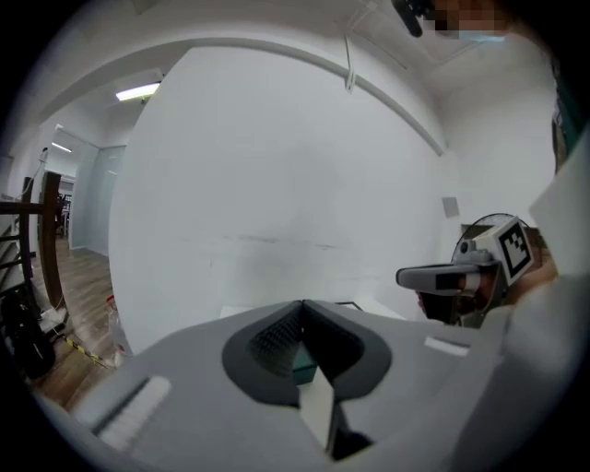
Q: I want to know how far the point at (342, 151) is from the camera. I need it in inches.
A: approx. 23 inches
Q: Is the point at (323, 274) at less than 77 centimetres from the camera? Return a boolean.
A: true
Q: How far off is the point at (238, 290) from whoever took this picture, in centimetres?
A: approx. 50 centimetres
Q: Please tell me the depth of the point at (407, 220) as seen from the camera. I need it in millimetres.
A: approx. 777 millimetres
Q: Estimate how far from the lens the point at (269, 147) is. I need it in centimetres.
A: approx. 50 centimetres
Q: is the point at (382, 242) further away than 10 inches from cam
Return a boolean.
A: true
